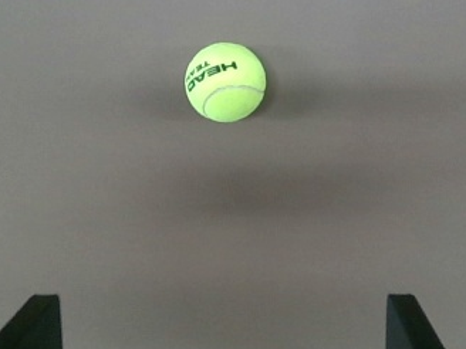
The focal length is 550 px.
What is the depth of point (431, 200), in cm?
50.2
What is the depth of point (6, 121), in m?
0.51
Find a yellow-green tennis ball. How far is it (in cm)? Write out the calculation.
Position in the image: (225, 75)
Edges: (185, 82), (264, 82)
Apparent size = 264 - 185 = 79 px
Real size ≈ 6.4 cm
Depth = focal length * real size / apparent size = 550 * 6.4 / 79 = 44.6 cm
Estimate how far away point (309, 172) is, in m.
0.50
